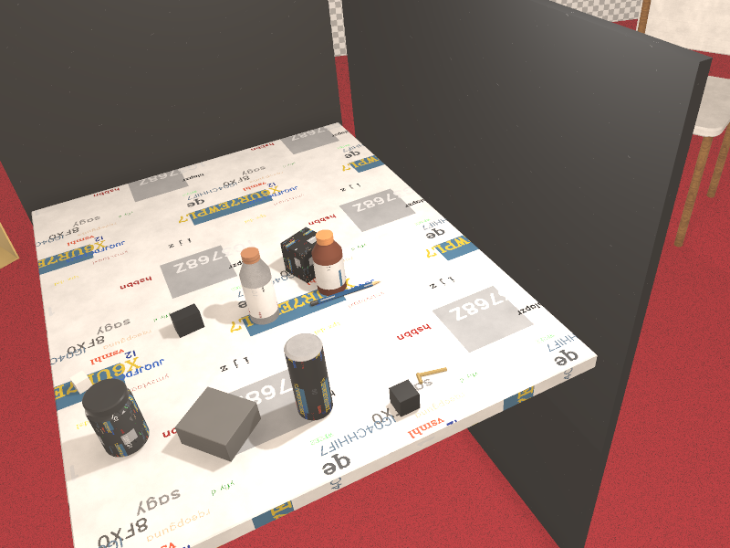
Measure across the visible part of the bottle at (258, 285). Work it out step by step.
True size ≈ 4.9 cm
Edges: (243, 289), (272, 282)
Apparent size = √((272 − 243)² + (289 − 282)²) = 30 px
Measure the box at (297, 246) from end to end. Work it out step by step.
True size ≈ 8.5 cm
Edges: (297, 276), (298, 231)
Apparent size = √((298 − 297)² + (276 − 231)²) = 45 px
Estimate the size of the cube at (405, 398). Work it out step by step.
True size ≈ 4.3 cm
Edges: (398, 384), (411, 411)
Apparent size = √((411 − 398)² + (411 − 384)²) = 30 px
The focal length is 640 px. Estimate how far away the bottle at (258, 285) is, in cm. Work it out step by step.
Depth = focal length × true size ÷ apparent size = 640 × 4.9 ÷ 30 = 104.5 cm
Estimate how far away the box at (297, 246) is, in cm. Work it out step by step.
Depth = focal length × true size ÷ apparent size = 640 × 8.5 ÷ 45 = 120.9 cm
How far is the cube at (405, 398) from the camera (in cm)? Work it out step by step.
Depth = focal length × true size ÷ apparent size = 640 × 4.3 ÷ 30 = 91.7 cm
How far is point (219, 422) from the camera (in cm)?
89.5
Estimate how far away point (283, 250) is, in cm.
117.9
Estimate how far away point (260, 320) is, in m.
1.096
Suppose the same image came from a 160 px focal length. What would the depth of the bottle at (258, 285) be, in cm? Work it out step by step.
Depth = focal length × true size ÷ apparent size = 160 × 4.9 ÷ 30 = 26.1 cm
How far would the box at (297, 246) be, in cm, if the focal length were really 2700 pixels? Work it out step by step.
Depth = focal length × true size ÷ apparent size = 2700 × 8.5 ÷ 45 = 510.0 cm
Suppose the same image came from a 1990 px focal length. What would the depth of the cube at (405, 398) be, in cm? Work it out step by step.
Depth = focal length × true size ÷ apparent size = 1990 × 4.3 ÷ 30 = 285.2 cm
